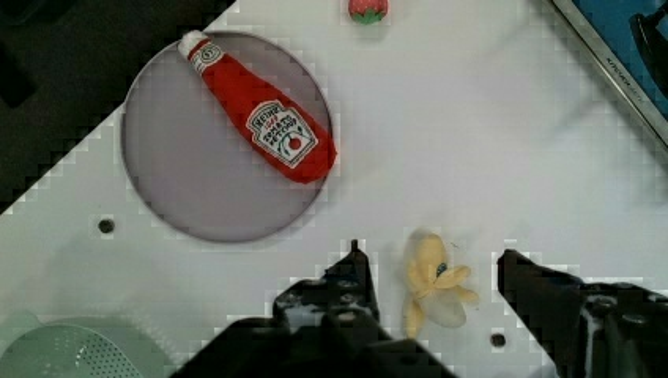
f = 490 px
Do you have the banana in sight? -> yes
